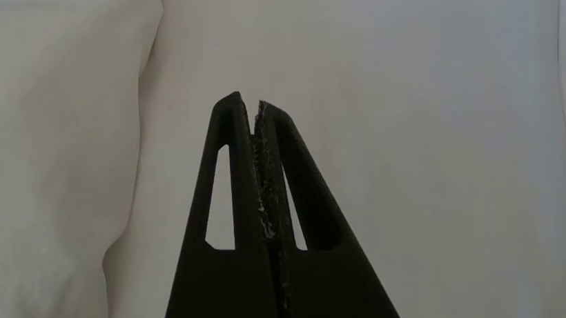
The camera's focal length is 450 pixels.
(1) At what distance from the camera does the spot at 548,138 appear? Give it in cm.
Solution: 18.9 centimeters
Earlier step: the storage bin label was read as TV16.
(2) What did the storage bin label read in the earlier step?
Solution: The storage bin label read TV16.
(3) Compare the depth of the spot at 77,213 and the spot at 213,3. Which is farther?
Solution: the spot at 213,3
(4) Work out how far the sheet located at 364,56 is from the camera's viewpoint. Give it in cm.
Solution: 21.1 centimeters
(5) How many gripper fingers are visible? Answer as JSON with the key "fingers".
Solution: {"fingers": 2}
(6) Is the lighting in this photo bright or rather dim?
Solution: Rather dim
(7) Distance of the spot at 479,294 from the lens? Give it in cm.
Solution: 19.5 centimeters
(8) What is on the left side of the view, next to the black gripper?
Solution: Pale, loosely draped fabric
